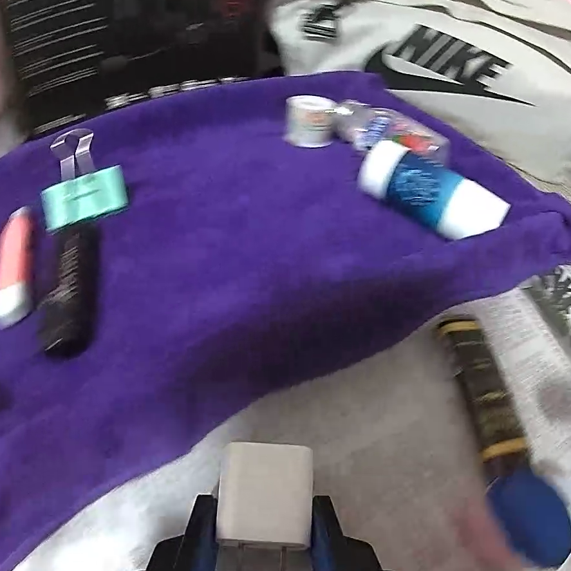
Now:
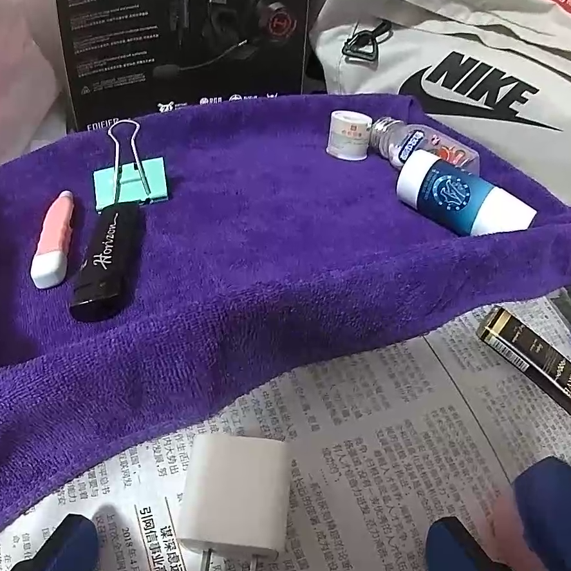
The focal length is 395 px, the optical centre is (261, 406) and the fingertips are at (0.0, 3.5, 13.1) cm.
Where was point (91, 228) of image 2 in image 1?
[52, 250]
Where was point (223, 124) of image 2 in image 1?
[177, 120]
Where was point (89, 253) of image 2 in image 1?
[52, 280]
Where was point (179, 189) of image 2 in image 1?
[138, 198]
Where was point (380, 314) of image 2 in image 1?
[344, 337]
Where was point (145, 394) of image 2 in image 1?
[124, 443]
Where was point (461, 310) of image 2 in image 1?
[428, 316]
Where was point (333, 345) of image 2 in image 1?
[295, 372]
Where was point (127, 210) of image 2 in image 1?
[87, 227]
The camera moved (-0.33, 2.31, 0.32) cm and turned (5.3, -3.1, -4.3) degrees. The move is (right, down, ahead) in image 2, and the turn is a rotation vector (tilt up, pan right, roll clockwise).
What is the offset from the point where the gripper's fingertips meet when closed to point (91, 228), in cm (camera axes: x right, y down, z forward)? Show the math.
In image 1: (52, 250)
Lens distortion: large, but it has little effect on this depth
With the camera's turn undone = (52, 250) rotated by (-5.3, 3.1, 4.3) degrees = (95, 281)
Disparity in y = 281 - 228 = 53 px
Pixels from centre = 281 - 406 = -125 px
Depth = (focal length × move down - pixels from centre × move ahead) / disparity = (395 × 2.31 - (-125) × 0.32) / 53 = (912.45 - (-40)) / 53 = 952.45 / 53 = 18.0 cm
Right of the camera ≈ -9.0 cm
Down from the camera ≈ -9.4 cm
Offset = (right, down, depth) - fingertips = (-9.0, -9.4, 18.0) - (0.0, 3.5, 13.1) = (-9.0, -12.9, 4.9) cm
Between the fingers? no
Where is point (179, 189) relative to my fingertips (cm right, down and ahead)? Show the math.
In image 1: (138, 198)
Lens distortion: large, but it has little effect on this depth
With the camera's turn undone = (138, 198) rotated by (-5.3, 3.1, 4.3) degrees = (179, 238)
Disparity in y = 238 - 189 = 49 px
Pixels from centre = 238 - 406 = -168 px
Depth = (focal length × move down - pixels from centre × move ahead) / disparity = (395 × 2.31 - (-168) × 0.32) / 49 = (912.45 - (-53.76)) / 49 = 966.21 / 49 = 19.7 cm
Right of the camera ≈ -4.7 cm
Down from the camera ≈ -12.3 cm
Offset = (right, down, depth) - fingertips = (-4.7, -12.3, 19.7) - (0.0, 3.5, 13.1) = (-4.7, -15.8, 6.6) cm
Between the fingers? no
